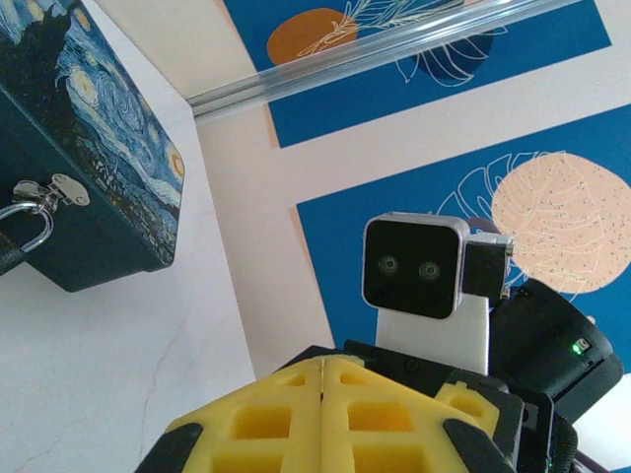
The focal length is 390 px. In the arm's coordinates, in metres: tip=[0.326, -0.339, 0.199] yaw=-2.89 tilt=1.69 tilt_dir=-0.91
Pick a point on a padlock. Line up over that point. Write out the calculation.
Padlock: at (28, 230)
Going straight down, the gripper lands: left of the picture
Gap right in the picture ≈ -0.081 m, ignoring height (the point only appears right of the landing spot because of the viewpoint)
Gap up in the picture ≈ 0.118 m
Picture right, in the arm's axes = (cos(yaw), sin(yaw)) = (cos(-2.89), sin(-2.89)) = (-0.969, -0.249)
Picture up, in the arm's axes = (-sin(yaw), cos(yaw)) = (0.249, -0.969)
Move = gap right × picture right + gap up × picture up = -0.081 × (-0.969, -0.249) + 0.118 × (0.249, -0.969) = (0.108, -0.094) m
New position = tip + move = (0.326, -0.339) + (0.108, -0.094) = (0.434, -0.433) m
Distance to move = √(0.108² + (-0.094)²) = 0.143 m
Lined up already (within 0.02 m)? 0.143 ≥ 0.02, so no
